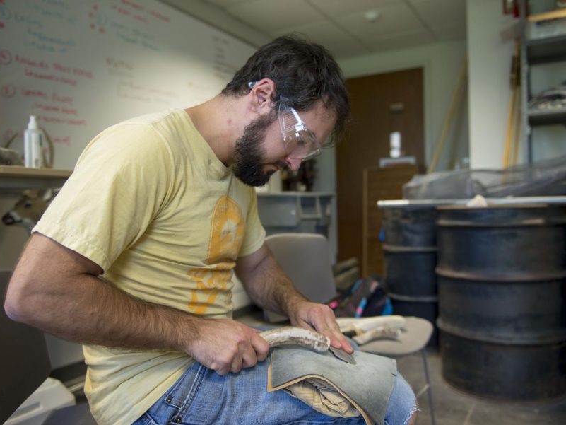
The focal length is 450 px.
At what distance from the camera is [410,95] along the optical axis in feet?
17.1

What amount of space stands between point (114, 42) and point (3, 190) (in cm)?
138

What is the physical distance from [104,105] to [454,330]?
258cm

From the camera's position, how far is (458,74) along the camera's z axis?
4.89 metres

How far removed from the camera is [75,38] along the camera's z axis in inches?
110

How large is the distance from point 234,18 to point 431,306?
3166 millimetres

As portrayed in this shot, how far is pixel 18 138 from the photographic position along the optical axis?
2.50m

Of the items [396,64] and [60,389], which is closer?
[60,389]

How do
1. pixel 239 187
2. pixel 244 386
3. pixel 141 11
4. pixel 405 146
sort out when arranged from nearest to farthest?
1. pixel 244 386
2. pixel 239 187
3. pixel 141 11
4. pixel 405 146

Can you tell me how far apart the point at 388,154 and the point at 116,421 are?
192 inches

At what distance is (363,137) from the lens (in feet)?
18.0

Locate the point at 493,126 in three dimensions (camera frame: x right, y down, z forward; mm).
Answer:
(1740, -707, 3714)

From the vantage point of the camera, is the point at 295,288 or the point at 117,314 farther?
the point at 295,288

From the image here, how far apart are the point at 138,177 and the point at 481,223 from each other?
1.92 m

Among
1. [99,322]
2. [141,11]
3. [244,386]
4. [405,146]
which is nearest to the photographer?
[99,322]

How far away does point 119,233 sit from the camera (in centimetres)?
78

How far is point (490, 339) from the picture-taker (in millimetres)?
2267

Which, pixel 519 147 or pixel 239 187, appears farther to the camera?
pixel 519 147

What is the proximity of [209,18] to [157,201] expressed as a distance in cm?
355

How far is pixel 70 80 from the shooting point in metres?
2.78

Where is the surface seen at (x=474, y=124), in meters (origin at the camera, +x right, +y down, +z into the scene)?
(1.61, -0.74, 3.77)

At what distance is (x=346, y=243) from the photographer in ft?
18.3

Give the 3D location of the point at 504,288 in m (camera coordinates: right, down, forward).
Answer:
(1.10, 0.38, 2.24)
